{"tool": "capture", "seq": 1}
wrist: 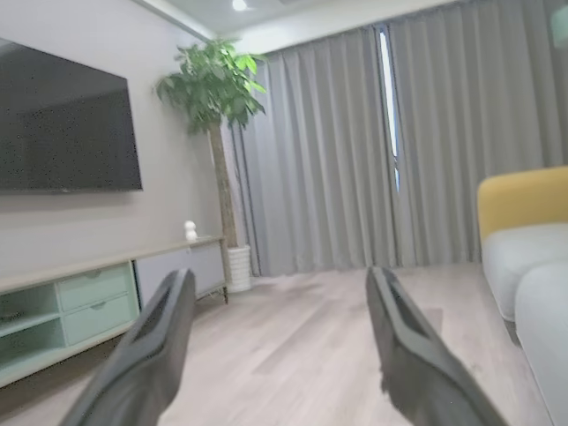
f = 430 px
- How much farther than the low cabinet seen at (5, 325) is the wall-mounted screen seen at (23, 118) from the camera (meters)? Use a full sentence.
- The front-to-back separation from the low cabinet seen at (5, 325) back to the wall-mounted screen seen at (23, 118) is 0.39m.
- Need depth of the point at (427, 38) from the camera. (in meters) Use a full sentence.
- Measured from the camera, the point at (427, 38) is 3.49m away.
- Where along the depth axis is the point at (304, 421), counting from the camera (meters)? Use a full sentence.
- The point at (304, 421) has a depth from the camera of 1.27m.
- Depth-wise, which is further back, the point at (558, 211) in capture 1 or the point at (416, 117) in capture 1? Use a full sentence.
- Between the point at (416, 117) in capture 1 and the point at (558, 211) in capture 1, the one that lies farther from the camera is the point at (416, 117) in capture 1.
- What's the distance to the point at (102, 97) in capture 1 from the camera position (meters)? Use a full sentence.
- The scene depth at the point at (102, 97) in capture 1 is 2.51m.
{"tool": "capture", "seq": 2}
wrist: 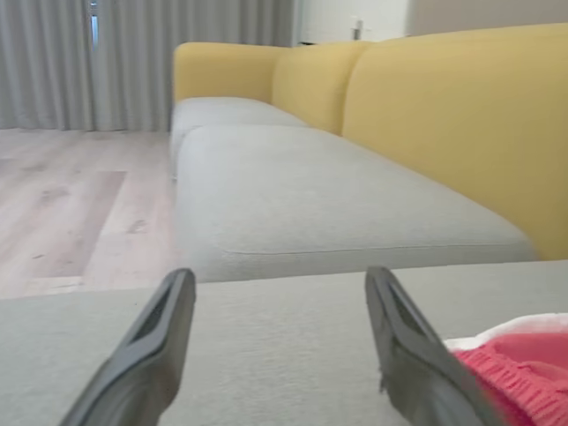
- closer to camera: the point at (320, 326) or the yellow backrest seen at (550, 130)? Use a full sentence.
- In the depth comparison of the point at (320, 326) and the yellow backrest seen at (550, 130), the closer one is the point at (320, 326).
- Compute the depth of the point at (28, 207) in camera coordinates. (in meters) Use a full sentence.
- The distance between the camera and the point at (28, 207) comes out to 1.63m.
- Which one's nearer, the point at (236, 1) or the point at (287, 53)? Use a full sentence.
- Of the two, the point at (236, 1) and the point at (287, 53), the one nearest the camera is the point at (287, 53).
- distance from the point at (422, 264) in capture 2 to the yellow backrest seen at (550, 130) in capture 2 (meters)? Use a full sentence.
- A straight line from the point at (422, 264) in capture 2 to the yellow backrest seen at (550, 130) in capture 2 would be 0.34m long.
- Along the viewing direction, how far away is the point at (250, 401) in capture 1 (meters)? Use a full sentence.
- The estimated depth of the point at (250, 401) in capture 1 from the camera is 1.43m.
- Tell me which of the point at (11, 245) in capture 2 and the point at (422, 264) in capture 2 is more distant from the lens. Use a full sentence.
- As for the point at (11, 245) in capture 2 and the point at (422, 264) in capture 2, the farther away is the point at (11, 245) in capture 2.
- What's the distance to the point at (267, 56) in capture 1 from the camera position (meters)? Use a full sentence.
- The z-distance from the camera to the point at (267, 56) in capture 1 is 3.94m.
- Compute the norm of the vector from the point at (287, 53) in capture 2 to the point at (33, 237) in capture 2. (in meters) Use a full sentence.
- distance from the point at (287, 53) in capture 2 to the point at (33, 237) in capture 2 is roughly 1.71m
